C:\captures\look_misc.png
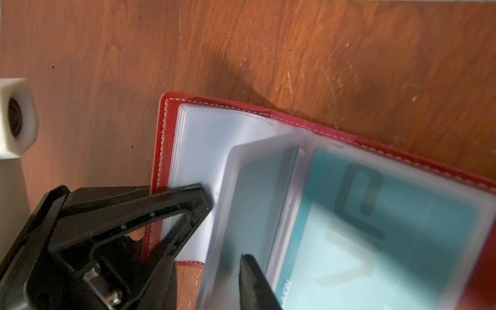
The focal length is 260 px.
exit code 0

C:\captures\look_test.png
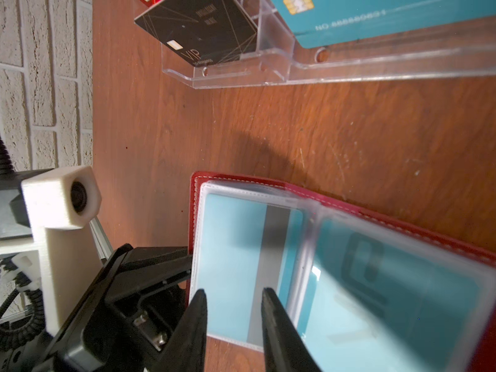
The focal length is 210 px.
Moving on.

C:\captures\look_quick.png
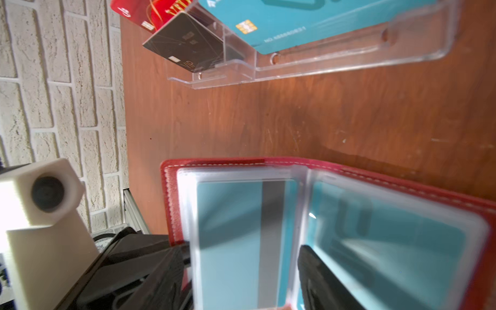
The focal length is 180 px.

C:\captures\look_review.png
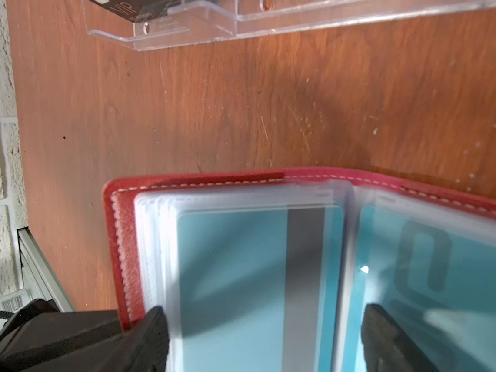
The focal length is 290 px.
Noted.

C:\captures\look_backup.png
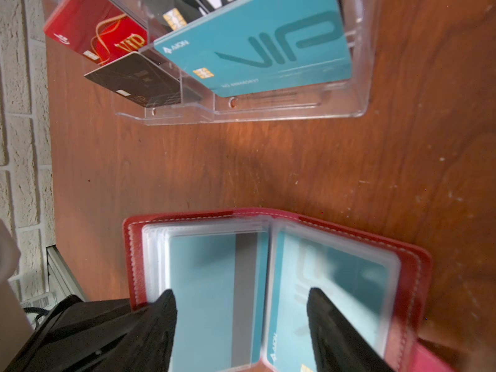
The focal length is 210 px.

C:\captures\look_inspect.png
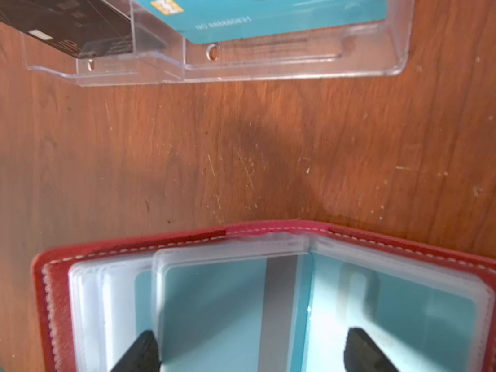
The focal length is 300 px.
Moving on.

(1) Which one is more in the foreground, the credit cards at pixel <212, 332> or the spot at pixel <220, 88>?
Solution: The credit cards at pixel <212, 332>.
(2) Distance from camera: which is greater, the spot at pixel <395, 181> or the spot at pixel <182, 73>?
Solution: The spot at pixel <182, 73>.
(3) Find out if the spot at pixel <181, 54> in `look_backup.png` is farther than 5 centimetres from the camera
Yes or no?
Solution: Yes.
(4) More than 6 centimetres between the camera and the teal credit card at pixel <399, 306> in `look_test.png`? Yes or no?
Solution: Yes.
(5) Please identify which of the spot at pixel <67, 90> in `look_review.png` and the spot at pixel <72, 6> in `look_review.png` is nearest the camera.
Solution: The spot at pixel <72, 6> in `look_review.png`.
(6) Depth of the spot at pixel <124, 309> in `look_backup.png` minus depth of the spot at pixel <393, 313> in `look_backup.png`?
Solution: Roughly 2.9 centimetres.
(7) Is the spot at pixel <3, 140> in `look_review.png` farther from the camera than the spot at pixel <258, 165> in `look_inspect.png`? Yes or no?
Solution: Yes.
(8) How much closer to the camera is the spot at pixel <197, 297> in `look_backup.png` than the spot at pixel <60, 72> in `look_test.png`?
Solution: 33.8 centimetres.
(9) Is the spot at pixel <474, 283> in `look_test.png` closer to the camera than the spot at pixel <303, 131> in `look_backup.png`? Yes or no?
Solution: Yes.
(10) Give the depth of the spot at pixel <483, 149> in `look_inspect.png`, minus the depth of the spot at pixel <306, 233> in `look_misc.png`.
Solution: -4.2 centimetres.
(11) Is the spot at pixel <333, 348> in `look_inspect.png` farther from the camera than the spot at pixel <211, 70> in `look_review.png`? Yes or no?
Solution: No.
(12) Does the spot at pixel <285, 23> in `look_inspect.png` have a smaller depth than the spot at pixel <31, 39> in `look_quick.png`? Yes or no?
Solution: Yes.
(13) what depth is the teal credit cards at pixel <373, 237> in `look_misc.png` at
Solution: Roughly 11.8 centimetres.
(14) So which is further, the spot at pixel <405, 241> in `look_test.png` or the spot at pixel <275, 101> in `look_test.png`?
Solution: The spot at pixel <275, 101> in `look_test.png`.
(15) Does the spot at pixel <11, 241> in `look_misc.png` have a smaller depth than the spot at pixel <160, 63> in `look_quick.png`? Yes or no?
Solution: Yes.
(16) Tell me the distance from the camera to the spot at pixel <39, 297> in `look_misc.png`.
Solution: Roughly 10.0 centimetres.
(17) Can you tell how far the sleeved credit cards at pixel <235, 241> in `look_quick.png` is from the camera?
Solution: Roughly 10.1 centimetres.
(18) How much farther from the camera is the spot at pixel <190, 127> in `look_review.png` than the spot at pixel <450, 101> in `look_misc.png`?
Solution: 6.6 centimetres.
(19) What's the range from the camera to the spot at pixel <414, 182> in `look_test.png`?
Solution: Roughly 9.0 centimetres.
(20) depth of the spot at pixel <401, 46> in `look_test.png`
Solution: Roughly 8.8 centimetres.
